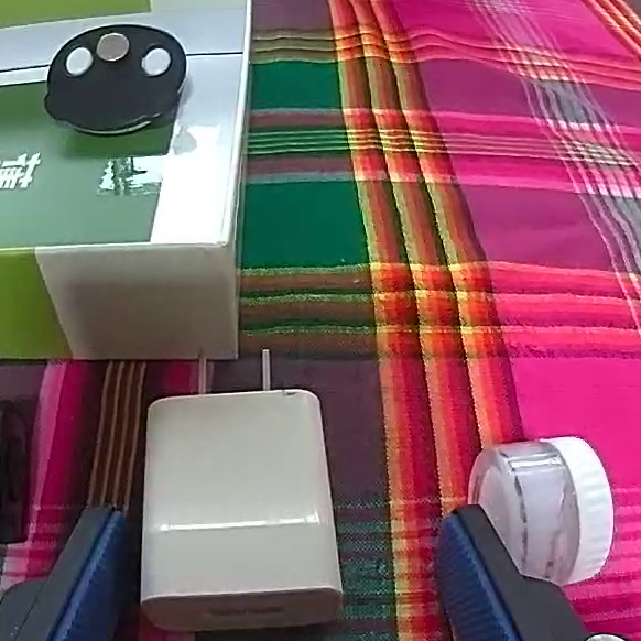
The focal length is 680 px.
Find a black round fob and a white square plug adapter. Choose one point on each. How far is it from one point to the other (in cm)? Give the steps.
Black round fob: at (115, 79), depth ≈ 20.0 cm
White square plug adapter: at (237, 487), depth ≈ 11.2 cm
Offset across the image ≈ 11.8 cm
Depth offset = 20.0 - 11.2 = 8.8 cm
Distance = sqrt(offset across the image^2 + depth offset^2) = sqrt(11.8^2 + 8.8^2) = 14.7 cm
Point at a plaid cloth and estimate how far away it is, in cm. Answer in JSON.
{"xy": [524, 208], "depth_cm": 18.5}
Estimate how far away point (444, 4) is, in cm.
27.7
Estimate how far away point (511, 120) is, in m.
0.216
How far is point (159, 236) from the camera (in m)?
0.175
